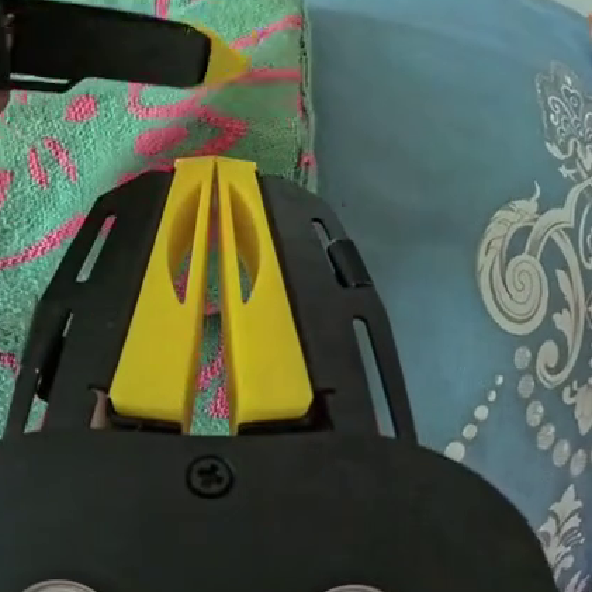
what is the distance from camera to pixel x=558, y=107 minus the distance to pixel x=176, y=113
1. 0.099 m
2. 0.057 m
1
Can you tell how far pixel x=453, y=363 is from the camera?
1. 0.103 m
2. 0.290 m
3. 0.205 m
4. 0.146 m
2
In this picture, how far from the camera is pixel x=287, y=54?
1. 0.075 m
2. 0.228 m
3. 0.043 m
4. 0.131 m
2
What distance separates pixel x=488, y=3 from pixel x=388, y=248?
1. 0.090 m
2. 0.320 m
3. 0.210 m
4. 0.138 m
2
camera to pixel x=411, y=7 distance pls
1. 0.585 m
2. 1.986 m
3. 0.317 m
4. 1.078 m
3
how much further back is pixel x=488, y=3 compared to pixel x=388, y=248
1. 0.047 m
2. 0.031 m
1
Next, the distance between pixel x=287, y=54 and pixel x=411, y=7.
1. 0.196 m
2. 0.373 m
1
